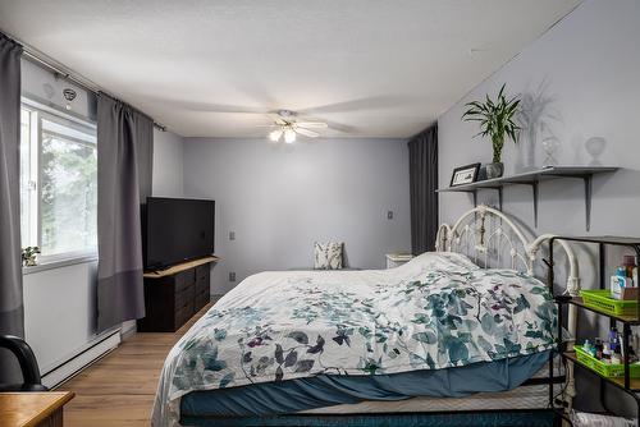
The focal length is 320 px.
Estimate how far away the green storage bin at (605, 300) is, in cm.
131.9
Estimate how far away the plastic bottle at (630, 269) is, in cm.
131.1
